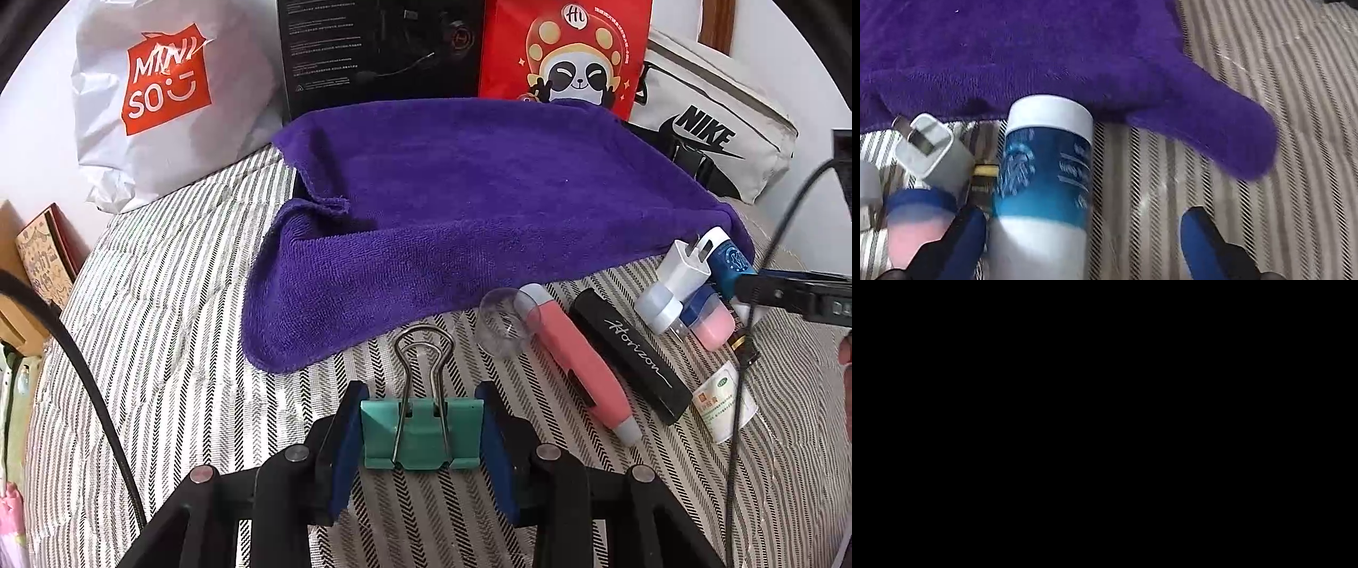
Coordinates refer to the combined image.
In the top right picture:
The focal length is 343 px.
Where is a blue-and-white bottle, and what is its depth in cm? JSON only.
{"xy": [1043, 206], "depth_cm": 11.0}
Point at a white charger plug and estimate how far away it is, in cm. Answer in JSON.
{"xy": [935, 158], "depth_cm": 13.3}
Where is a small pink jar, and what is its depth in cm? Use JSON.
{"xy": [920, 229], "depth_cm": 12.6}
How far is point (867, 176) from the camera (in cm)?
14.4
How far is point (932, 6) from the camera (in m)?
0.23
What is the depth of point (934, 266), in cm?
7.6
